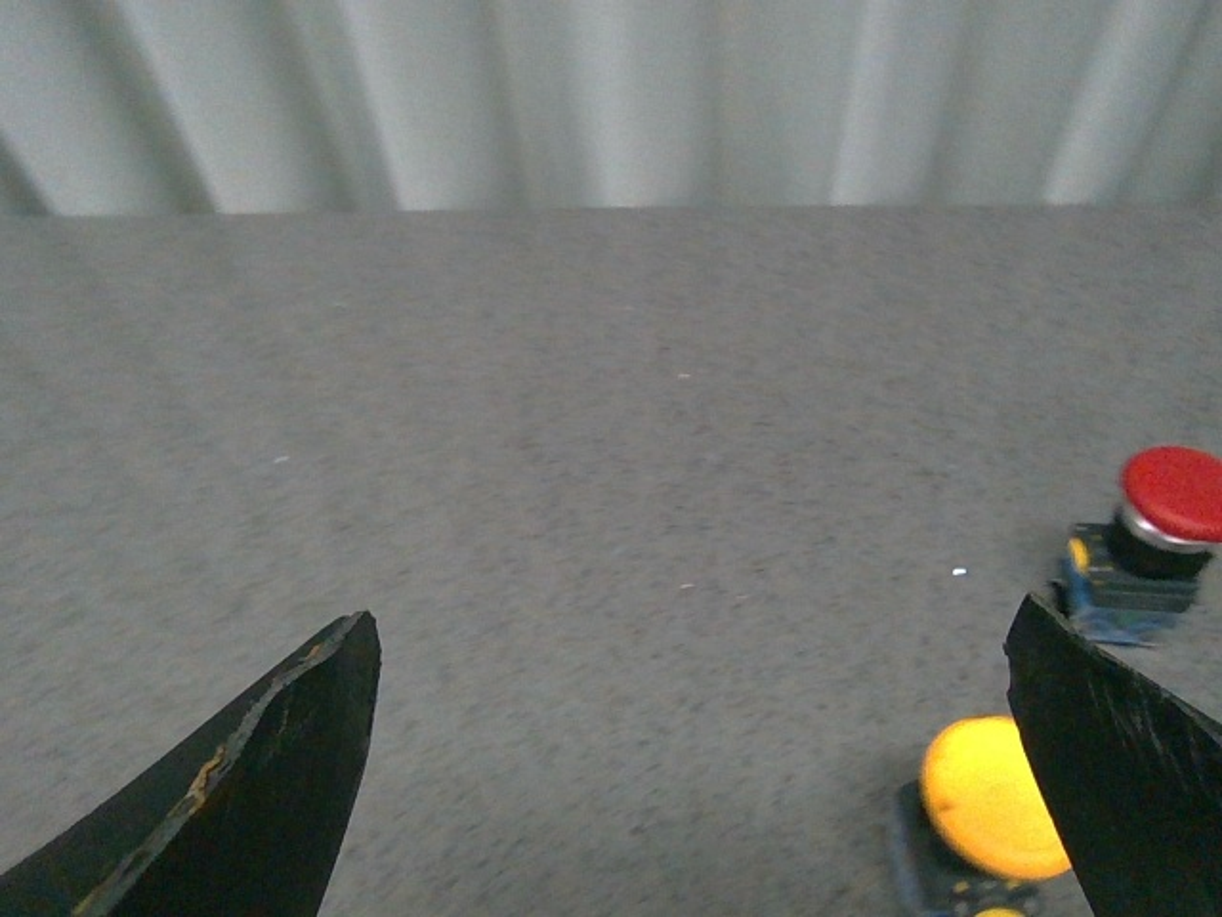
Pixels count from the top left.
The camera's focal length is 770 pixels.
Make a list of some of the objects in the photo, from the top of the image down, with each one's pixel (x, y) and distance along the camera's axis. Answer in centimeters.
red push button: [1177, 490], 23.9 cm
yellow push button: [1079, 554], 27.1 cm

